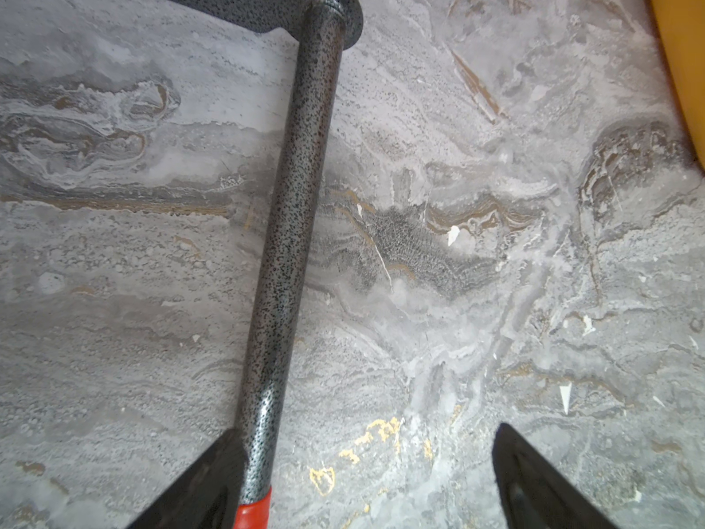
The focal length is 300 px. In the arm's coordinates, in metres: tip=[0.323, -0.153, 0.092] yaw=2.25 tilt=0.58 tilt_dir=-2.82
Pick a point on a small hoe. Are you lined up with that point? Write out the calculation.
Small hoe: at (290, 219)
Where the gripper would land: (339, 372)
Error right in the picture: about -0.027 m
Error up in the picture: about 0.075 m
Picture right, in the arm's axes = (cos(yaw), sin(yaw)) = (cos(2.25), sin(2.25)) = (-0.628, 0.778)
Picture up, in the arm's axes = (-sin(yaw), cos(yaw)) = (-0.778, -0.628)
Move = error right * picture right + error up * picture up = -0.027 * (-0.628, 0.778) + 0.075 * (-0.778, -0.628) = (-0.041, -0.068) m
Target = tip + move = (0.323, -0.153) + (-0.041, -0.068) = (0.282, -0.221) m
Length of the move = sqrt((-0.041)^2 + (-0.068)^2) = 0.079 m
Lined up (within 0.02 m)? 0.079 >= 0.02, so no
